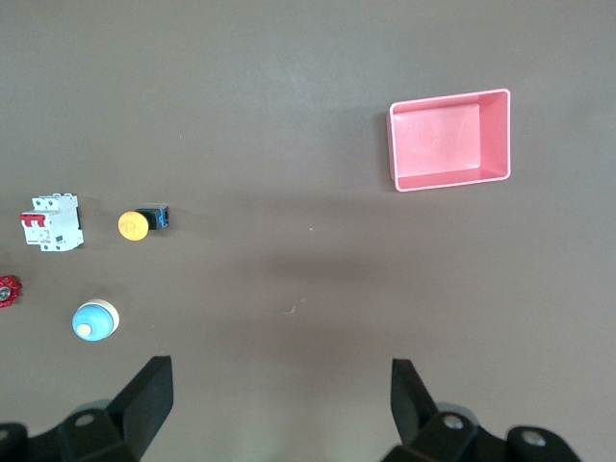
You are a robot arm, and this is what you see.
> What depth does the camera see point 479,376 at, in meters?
approx. 0.612 meters
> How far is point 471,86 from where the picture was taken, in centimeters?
approx. 50.5 centimeters
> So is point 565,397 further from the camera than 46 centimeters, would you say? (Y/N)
Y
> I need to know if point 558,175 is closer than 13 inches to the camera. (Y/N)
N
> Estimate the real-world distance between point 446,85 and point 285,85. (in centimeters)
approx. 22.0 centimeters
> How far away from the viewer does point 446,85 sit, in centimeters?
approx. 50.5 centimeters
